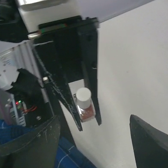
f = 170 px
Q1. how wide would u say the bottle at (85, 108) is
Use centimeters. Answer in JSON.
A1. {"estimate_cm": 1.9}

